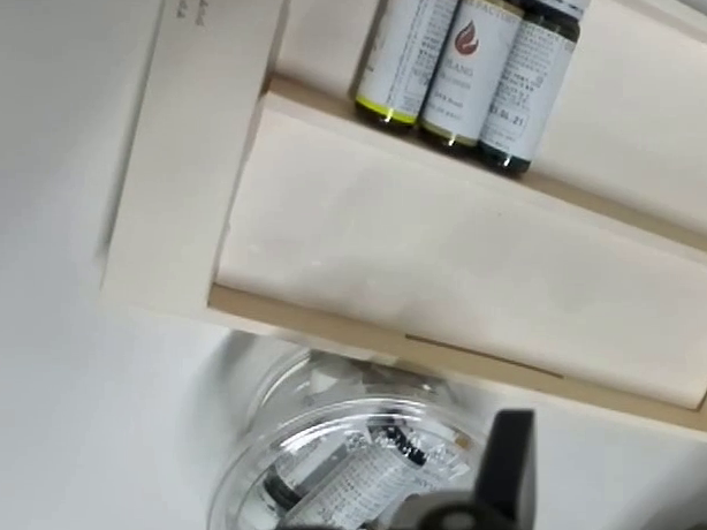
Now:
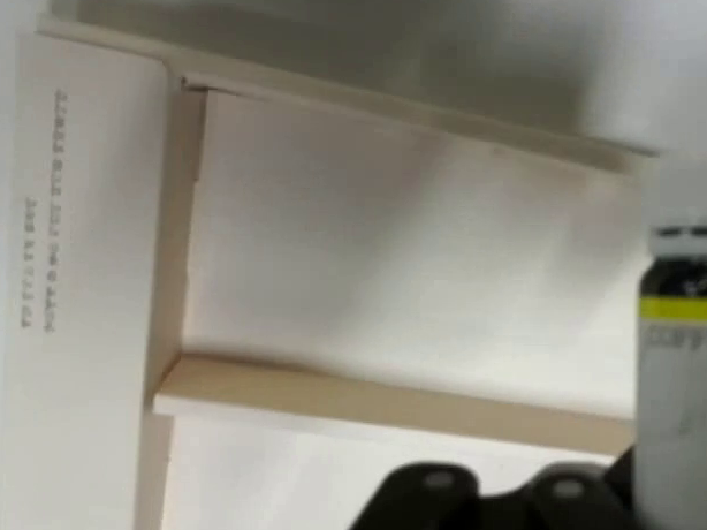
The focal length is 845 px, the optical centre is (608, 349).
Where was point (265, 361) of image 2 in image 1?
[337, 91]
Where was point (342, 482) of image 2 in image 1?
[379, 200]
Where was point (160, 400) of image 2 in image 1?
[270, 97]
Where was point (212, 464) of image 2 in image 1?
[282, 168]
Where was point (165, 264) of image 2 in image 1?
out of view
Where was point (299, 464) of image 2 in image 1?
[349, 180]
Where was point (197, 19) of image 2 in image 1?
out of view
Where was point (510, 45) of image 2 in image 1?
out of view
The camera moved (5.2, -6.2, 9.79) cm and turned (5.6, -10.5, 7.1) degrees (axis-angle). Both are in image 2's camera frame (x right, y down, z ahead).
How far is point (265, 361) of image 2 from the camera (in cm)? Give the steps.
Same point in image 1: (337, 91)
Lens distortion: small
With the camera's turn undone = (337, 91) rotated by (-5.6, 10.5, -7.1) degrees = (481, 211)
Parallax in x = 481 - 265 = 216 px
Pixels from centre = 481 - 608 = -127 px
Depth = (focal length * move right - pixels from centre * move ahead) / parallax = (845 * 5.2 - (-127) * 9.79) / 216 = (4394 - (-1243.33)) / 216 = 5637.33 / 216 = 26.1 cm
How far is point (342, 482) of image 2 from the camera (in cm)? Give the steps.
Same point in image 1: (379, 200)
Lens distortion: small
With the camera's turn undone = (379, 200) rotated by (-5.6, 10.5, -7.1) degrees = (530, 306)
Parallax in x = 530 - 342 = 188 px
Pixels from centre = 530 - 608 = -78 px
Depth = (focal length * move right - pixels from centre * move ahead) / parallax = (845 * 5.2 - (-78) * 9.79) / 188 = (4394 - (-763.62)) / 188 = 5157.62 / 188 = 27.4 cm
